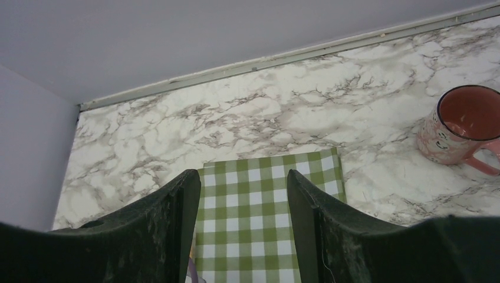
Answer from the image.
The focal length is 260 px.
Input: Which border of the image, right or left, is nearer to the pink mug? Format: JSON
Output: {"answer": "right"}
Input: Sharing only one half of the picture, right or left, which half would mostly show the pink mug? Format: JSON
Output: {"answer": "right"}
